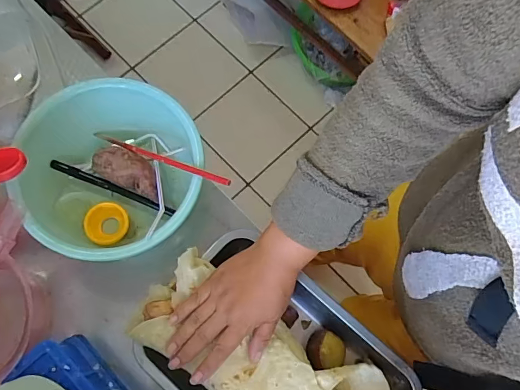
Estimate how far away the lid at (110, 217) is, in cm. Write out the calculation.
Endpoints: (82, 224), (130, 224)
Actual size ≈ 6.1 cm
Size in pixels = 130 − 82 = 48 px
Focal length ≈ 400 px
Depth = focal length × actual size ÷ size in pixels = 400 × 6.1 ÷ 48 = 50.8 cm
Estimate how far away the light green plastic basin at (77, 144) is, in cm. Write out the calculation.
Endpoints: (8, 184), (203, 183)
Actual size ≈ 24.9 cm
Size in pixels = √((203 − 8)² + (184 − 183)²) = 195 px
Depth = focal length × actual size ÷ size in pixels = 400 × 24.9 ÷ 195 = 51.1 cm
